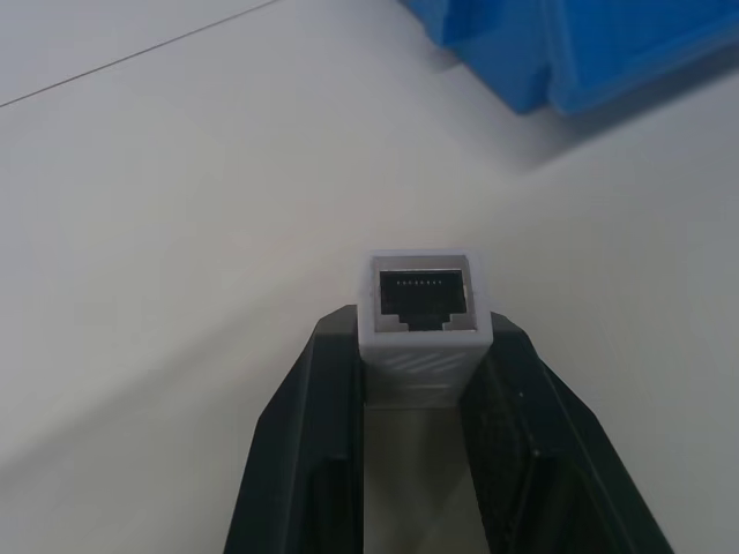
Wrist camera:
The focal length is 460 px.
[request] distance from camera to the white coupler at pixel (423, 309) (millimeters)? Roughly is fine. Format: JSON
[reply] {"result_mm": 74}
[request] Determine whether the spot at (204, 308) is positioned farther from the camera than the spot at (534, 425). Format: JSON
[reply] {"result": true}
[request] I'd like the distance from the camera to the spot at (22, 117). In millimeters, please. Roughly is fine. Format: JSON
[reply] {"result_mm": 157}
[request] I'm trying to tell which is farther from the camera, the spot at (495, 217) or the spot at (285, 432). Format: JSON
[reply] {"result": "spot at (495, 217)"}
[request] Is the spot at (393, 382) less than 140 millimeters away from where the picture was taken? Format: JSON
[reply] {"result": true}
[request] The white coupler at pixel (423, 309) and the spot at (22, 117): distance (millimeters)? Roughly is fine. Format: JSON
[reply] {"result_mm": 166}
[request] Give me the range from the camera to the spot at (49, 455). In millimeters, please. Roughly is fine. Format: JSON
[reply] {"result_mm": 98}
